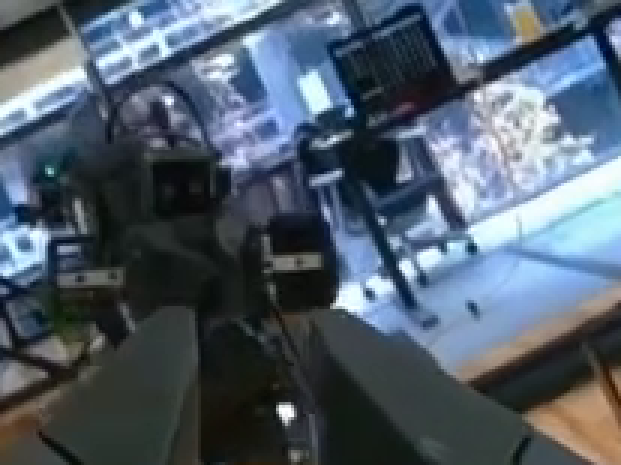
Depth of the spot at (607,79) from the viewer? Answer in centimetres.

484.8 cm

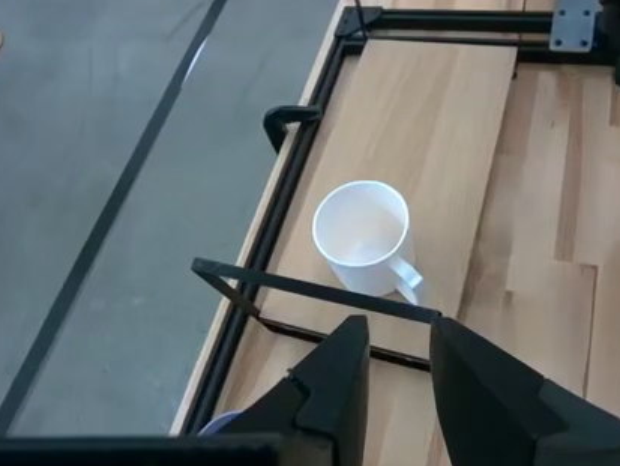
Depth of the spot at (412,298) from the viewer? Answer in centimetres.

45.3 cm

